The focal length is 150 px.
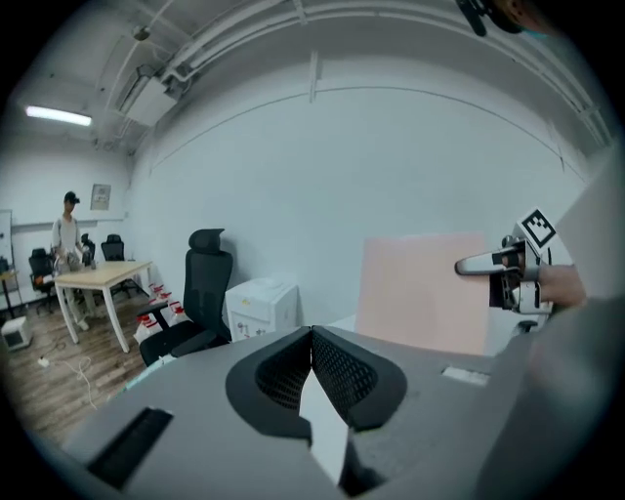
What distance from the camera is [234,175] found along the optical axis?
0.963 meters

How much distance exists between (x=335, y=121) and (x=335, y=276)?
0.949m

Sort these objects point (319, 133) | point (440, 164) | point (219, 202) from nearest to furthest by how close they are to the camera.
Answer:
point (440, 164)
point (319, 133)
point (219, 202)

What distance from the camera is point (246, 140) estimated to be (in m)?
0.908

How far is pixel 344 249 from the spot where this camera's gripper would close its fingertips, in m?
0.720

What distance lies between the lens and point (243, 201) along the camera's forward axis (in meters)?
0.961

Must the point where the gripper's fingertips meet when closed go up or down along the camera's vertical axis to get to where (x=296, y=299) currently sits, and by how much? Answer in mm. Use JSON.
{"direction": "down", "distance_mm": 263}

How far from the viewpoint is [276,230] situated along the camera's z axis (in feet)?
2.990

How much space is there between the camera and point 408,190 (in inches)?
26.67

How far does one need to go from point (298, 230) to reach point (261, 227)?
267 millimetres

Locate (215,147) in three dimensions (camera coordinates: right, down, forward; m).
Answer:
(-0.857, -0.895, 1.000)

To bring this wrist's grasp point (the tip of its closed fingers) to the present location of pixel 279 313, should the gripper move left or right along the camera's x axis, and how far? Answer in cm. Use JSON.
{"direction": "left", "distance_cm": 17.4}

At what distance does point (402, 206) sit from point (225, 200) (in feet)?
3.948

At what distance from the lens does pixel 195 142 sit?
1073 mm

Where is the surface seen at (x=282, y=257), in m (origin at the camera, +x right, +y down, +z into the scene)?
(-0.194, 0.046, 0.920)

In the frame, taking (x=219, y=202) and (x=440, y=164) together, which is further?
(x=219, y=202)

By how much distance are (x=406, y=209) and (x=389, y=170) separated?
0.763 feet

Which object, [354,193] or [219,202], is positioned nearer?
[354,193]

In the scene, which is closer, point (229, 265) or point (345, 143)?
point (345, 143)

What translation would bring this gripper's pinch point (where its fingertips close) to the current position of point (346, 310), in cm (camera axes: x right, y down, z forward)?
(18.9, 30.9, 73.2)

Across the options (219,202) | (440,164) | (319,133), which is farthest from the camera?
(219,202)

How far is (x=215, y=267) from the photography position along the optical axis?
86.3 centimetres

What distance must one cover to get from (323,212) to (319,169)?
25.8 centimetres

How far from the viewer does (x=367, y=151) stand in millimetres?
710

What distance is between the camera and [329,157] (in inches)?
30.38

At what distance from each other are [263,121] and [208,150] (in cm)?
60.9

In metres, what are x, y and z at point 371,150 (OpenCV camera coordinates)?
(0.324, -0.554, 0.703)
